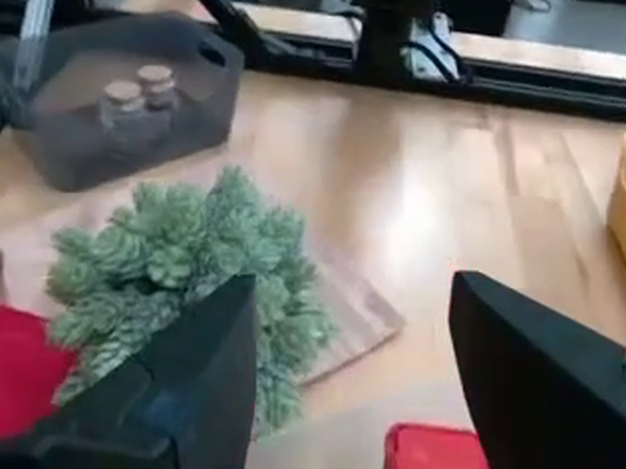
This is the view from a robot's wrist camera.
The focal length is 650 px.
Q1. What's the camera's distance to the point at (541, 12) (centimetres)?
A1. 329 centimetres

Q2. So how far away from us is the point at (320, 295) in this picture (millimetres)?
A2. 470 millimetres

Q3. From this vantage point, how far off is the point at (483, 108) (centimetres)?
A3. 72 centimetres

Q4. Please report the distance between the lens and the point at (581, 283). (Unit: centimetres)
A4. 52 centimetres

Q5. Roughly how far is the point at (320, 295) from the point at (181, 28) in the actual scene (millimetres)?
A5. 345 millimetres

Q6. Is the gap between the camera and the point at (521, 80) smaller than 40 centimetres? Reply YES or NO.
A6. NO

